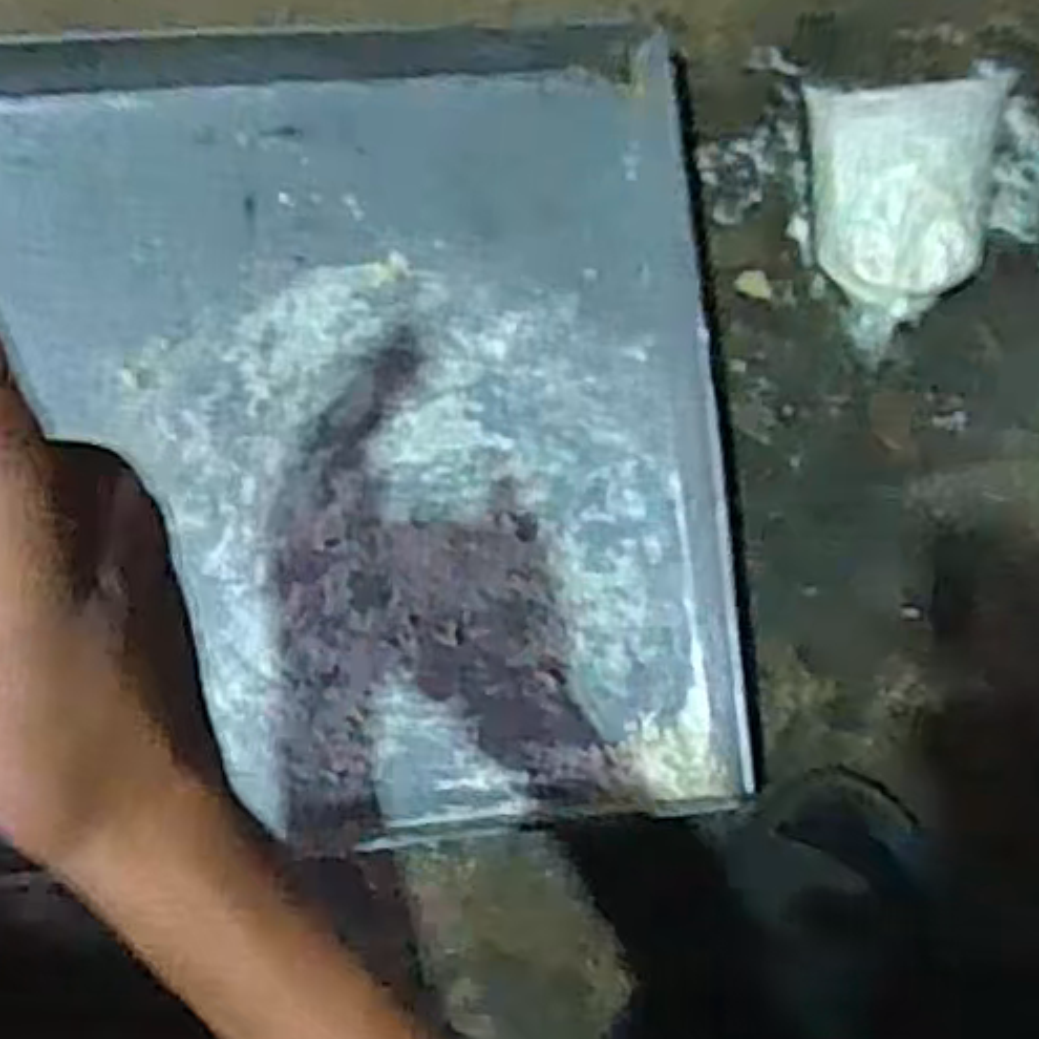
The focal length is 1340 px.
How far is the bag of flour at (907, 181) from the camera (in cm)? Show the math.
Edge pixels: (906, 84), (906, 317)
Physical size ≈ 12.8 cm
Size in the image = 317 − 84 = 233 px
Depth = focal length × physical size / size in the image = 1340 × 12.8 / 233 = 73.6 cm
